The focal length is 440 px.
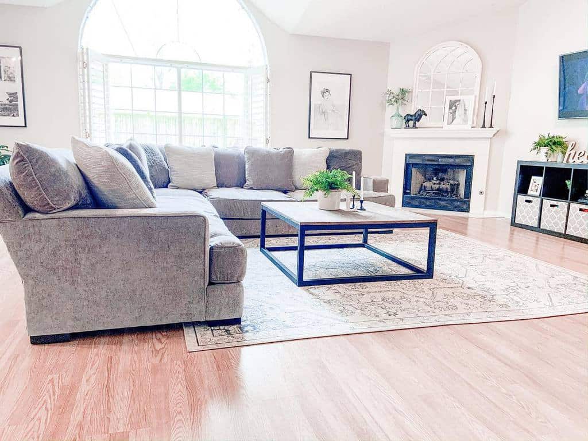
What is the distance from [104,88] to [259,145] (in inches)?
84.5

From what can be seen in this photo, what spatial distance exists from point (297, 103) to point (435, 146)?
2056 millimetres

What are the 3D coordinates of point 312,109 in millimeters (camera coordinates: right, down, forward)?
(274, -1629, 6500)

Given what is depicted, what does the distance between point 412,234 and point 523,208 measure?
5.10 ft

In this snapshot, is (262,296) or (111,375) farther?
(262,296)

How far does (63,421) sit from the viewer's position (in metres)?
1.42

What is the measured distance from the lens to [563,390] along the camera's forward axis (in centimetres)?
170

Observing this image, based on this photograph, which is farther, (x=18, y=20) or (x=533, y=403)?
(x=18, y=20)

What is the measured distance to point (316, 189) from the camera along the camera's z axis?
3.19 meters

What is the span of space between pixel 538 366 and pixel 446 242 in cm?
245

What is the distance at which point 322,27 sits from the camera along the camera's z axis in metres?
6.08

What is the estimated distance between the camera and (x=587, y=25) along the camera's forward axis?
4664 millimetres

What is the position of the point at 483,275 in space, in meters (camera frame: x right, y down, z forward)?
(1.35, 0.39, 3.15)

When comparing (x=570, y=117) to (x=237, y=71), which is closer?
(x=570, y=117)

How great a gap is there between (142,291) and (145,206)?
0.41 meters

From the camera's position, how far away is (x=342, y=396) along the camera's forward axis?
1.60 m

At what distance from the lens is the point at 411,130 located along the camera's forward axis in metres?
6.28

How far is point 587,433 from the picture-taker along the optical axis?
144 centimetres

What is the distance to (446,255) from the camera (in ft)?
12.1

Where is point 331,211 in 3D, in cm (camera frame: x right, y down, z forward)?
(27, -7, 321)

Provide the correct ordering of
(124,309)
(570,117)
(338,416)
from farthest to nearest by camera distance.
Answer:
1. (570,117)
2. (124,309)
3. (338,416)

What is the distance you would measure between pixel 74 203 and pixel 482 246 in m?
3.49

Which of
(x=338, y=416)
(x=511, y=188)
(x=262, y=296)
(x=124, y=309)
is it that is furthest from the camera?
(x=511, y=188)
